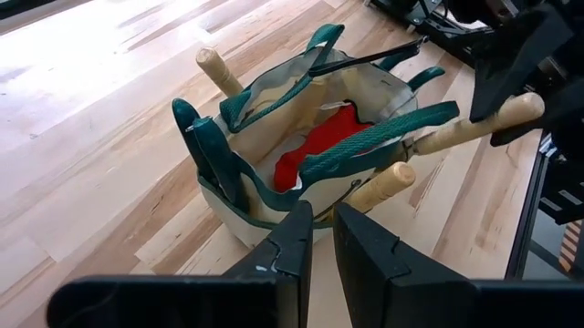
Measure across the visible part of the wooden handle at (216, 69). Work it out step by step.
True span ≈ 4.5 cm
Edges: (200, 50), (237, 93)
Span in the image = √((237 - 200)² + (93 - 50)²) = 57 px
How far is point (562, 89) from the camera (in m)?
0.20
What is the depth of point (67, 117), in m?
0.34
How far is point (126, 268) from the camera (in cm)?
28.6
